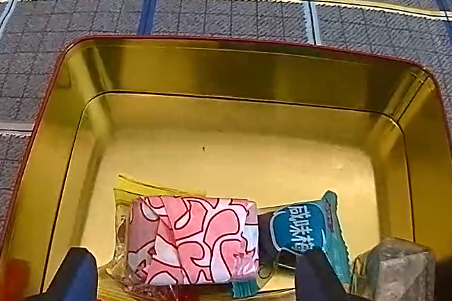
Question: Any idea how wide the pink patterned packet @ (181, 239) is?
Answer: 3.1 cm

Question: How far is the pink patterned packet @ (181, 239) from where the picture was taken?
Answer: Somewhere near 14.5 cm.

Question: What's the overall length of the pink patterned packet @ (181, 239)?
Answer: I make the pink patterned packet @ (181, 239) about 4.8 cm.

